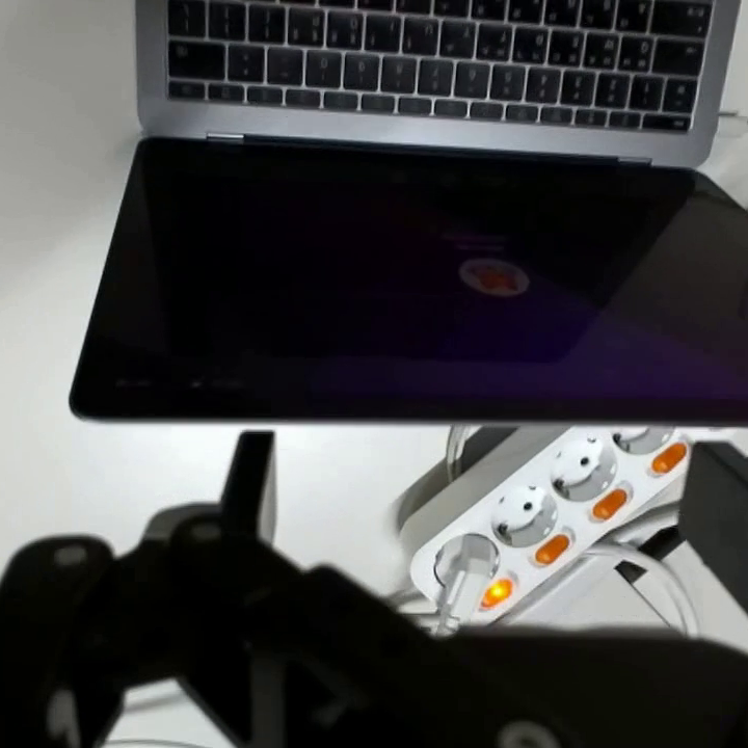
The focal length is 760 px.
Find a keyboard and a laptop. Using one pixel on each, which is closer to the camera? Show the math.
Keyboard: pixel (570, 63), depth ≈ 39.0 cm
Laptop: pixel (432, 242), depth ≈ 32.4 cm
Comparison: 32.4 < 39.0
Answer: laptop
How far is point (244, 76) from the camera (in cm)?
37.3
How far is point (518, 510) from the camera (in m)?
0.444
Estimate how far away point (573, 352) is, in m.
0.271
